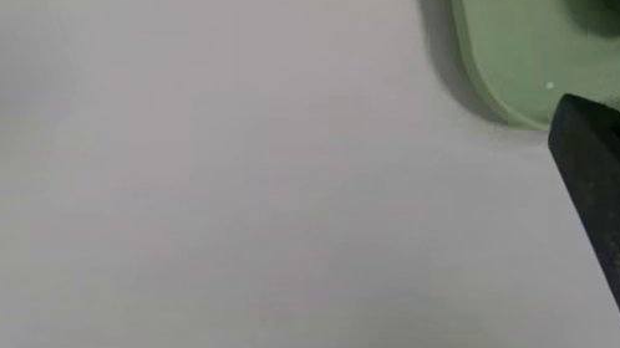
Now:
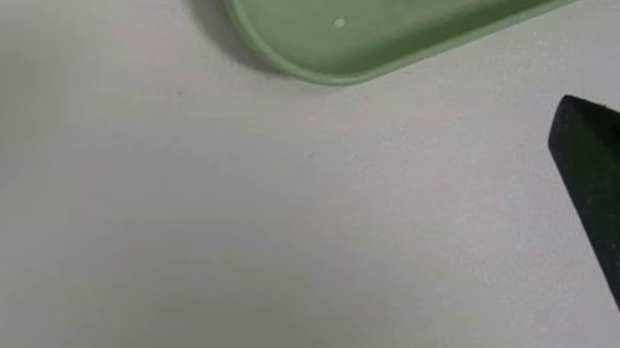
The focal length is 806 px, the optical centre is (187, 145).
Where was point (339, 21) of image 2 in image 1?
[551, 86]
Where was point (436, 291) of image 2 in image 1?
[616, 332]
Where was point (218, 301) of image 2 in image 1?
[431, 305]
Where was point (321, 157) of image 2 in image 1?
[527, 196]
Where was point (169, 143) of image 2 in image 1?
[406, 165]
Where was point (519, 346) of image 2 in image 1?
out of view
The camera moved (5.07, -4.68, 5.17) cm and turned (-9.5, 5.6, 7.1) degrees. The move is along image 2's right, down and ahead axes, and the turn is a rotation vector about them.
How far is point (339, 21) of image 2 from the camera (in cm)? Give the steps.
In image 1: (551, 86)
Lens distortion: small
Corrected for the turn = (551, 86) rotated by (9.5, -5.6, -7.1) degrees = (451, -86)
Shift in x = 451 - 339 = 112 px
Pixels from centre = 451 - 187 = 264 px
Depth = (focal length * move right - pixels from centre * move ahead) / shift = (806 * 5.07 - 264 * 5.17) / 112 = (4086.42 - 1364.88) / 112 = 2721.54 / 112 = 24.3 cm
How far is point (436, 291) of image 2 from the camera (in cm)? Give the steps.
In image 1: (616, 332)
Lens distortion: small
Corrected for the turn = (616, 332) rotated by (9.5, -5.6, -7.1) degrees = (523, 144)
Shift in y = 144 - 291 = -147 px
Pixels from centre = 144 - 145 = -1 px
Depth = (focal length * move down - pixels from centre * move ahead) / shift = (806 * (-4.68) - (-1) * 5.17) / (-147) = (-3772.08 - (-5.17)) / (-147) = -3766.91 / (-147) = 25.6 cm
